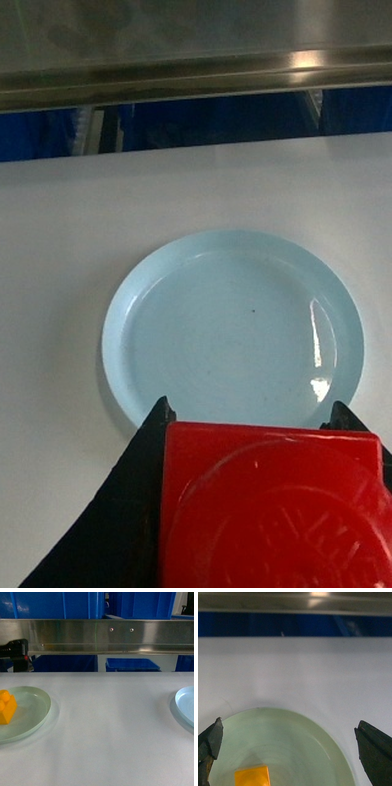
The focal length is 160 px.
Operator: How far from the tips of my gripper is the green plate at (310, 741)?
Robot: 10.8 centimetres
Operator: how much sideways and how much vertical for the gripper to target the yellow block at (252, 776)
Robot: left 2.6 centimetres; down 5.8 centimetres
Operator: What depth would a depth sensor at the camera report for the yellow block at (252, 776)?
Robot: 13.4 centimetres
